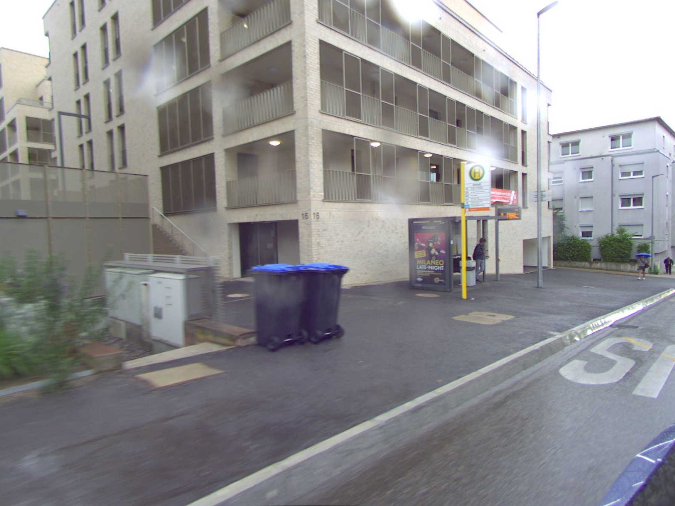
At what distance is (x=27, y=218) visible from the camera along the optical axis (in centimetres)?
1153

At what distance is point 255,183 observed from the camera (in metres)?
15.6

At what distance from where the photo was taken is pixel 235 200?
16.5 m

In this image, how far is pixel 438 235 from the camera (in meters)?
14.2

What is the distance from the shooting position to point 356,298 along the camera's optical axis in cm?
1117

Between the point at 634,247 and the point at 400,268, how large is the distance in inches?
1213

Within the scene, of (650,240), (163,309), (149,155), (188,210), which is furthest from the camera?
(650,240)

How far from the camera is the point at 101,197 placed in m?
13.3

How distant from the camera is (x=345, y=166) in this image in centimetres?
1764

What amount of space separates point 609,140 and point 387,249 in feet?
118

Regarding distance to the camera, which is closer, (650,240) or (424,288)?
(424,288)

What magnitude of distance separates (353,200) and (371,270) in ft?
8.96

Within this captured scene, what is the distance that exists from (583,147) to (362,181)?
37.0 meters

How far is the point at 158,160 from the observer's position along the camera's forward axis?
2034 cm

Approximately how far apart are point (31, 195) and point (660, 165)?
46827mm

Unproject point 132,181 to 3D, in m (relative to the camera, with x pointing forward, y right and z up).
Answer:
(14.28, -7.21, 2.41)

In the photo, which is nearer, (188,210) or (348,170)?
(348,170)

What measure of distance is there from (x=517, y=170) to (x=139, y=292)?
89.6ft

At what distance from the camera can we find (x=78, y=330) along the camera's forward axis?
27.6 feet

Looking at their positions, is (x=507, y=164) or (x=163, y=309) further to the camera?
(x=507, y=164)

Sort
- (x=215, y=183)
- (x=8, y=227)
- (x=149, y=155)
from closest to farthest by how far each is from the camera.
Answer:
(x=8, y=227) → (x=215, y=183) → (x=149, y=155)

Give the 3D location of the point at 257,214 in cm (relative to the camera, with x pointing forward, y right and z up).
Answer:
(1556, -300, 138)

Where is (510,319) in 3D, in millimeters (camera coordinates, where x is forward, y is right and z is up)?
(8446, 3390, -1257)
